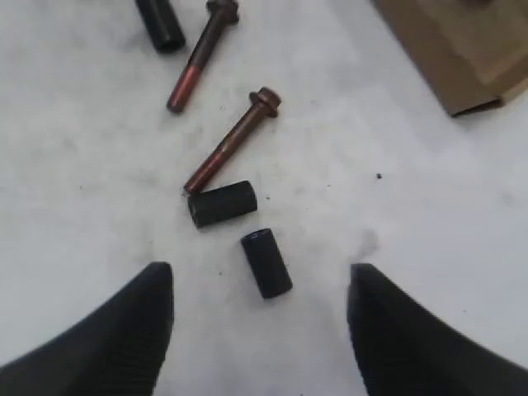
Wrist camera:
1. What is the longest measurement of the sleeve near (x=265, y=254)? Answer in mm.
roughly 36 mm
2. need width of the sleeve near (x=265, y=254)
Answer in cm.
roughly 1.7 cm
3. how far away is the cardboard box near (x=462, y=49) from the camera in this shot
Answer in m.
roughly 0.284 m
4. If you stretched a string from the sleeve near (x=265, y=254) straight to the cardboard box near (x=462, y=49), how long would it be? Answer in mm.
roughly 200 mm
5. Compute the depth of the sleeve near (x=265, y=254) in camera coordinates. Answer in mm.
roughly 222 mm
